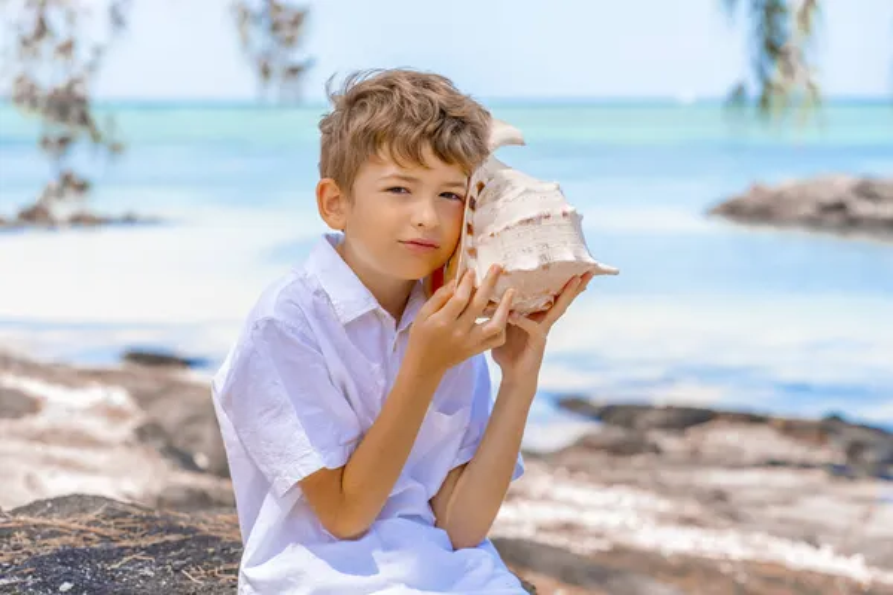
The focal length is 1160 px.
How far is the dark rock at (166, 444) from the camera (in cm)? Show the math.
Endpoints: (134, 429), (202, 470)
True size: about 31.4 cm
Apparent size = sqrt((202 - 134)^2 + (470 - 429)^2) = 79 px
Depth = focal length * true size / apparent size = 1160 * 31.4 / 79 = 461.1 cm
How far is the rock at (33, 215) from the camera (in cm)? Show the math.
Endpoints: (16, 217), (55, 220)
True size: about 37.2 cm
Apparent size = sqrt((55 - 16)^2 + (220 - 217)^2) = 39 px
Depth = focal length * true size / apparent size = 1160 * 37.2 / 39 = 1106.5 cm
